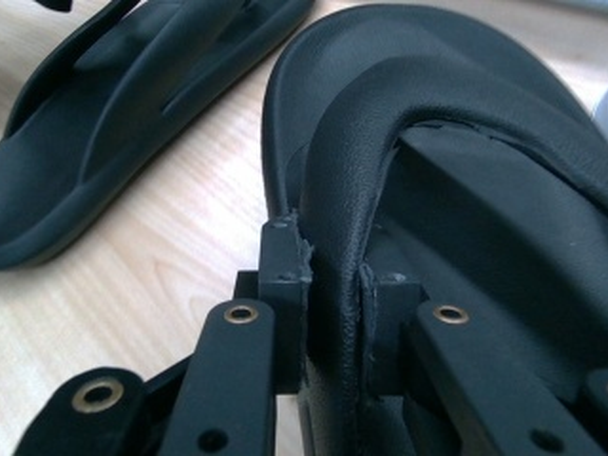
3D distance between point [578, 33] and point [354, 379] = 0.242 m.
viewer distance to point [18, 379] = 0.196 m.
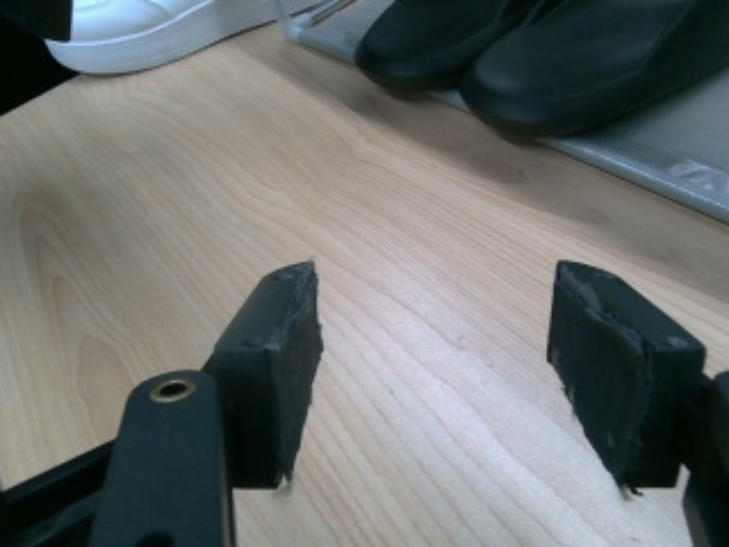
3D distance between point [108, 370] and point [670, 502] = 0.243 m.
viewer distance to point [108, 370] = 0.247 m.
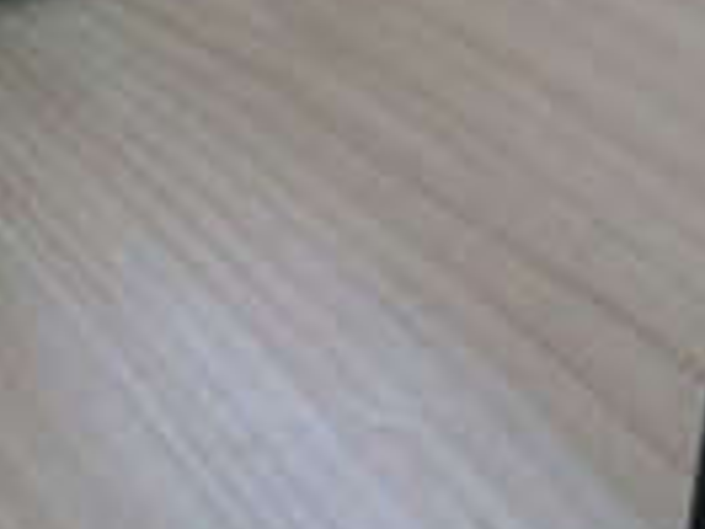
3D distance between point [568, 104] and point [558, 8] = 0.029 m.
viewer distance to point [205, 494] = 0.187 m.
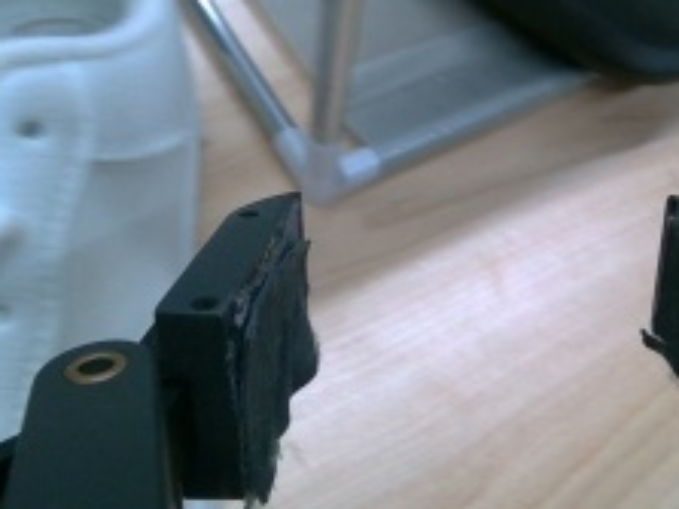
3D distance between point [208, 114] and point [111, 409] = 0.189 m.
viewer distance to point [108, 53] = 0.138 m.
